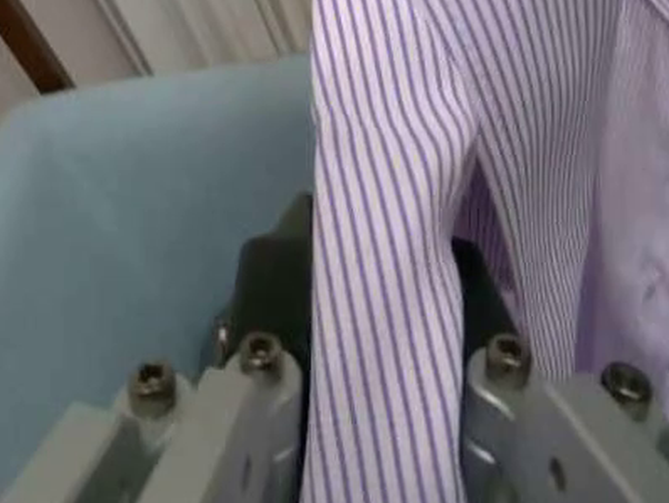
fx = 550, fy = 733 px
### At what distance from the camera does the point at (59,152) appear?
approximately 68.3 centimeters

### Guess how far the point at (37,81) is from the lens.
approximately 75.1 centimeters

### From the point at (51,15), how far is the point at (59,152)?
approximately 37.9 centimeters

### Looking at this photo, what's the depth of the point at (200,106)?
approximately 70.3 centimeters

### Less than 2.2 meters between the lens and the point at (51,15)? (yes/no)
yes

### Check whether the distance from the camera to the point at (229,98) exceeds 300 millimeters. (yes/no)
yes

